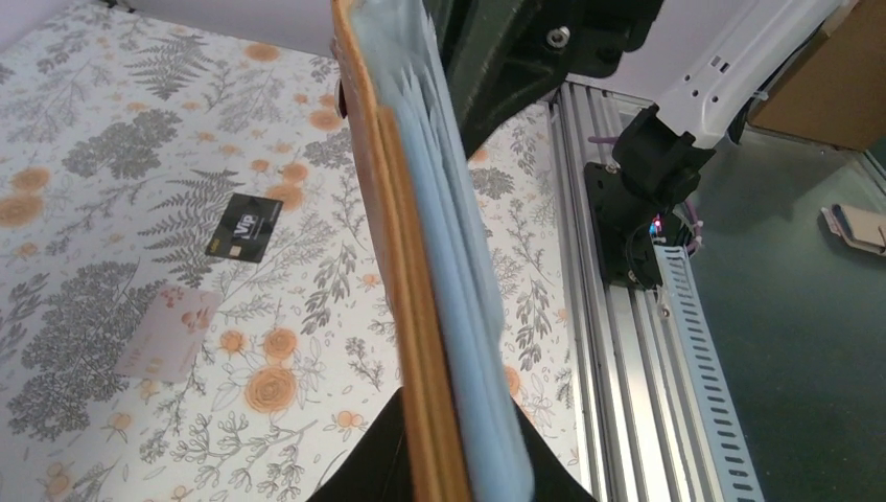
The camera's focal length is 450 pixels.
Prompt: To extend this photo's scene beyond the gripper, continuing away from the pale pink card at pixel [161, 349], should I add canvas on the left or right edge?
Response: right

Prompt: To back off from the black card at pixel [241, 235], should the gripper head left or right in the camera's view?
Response: right

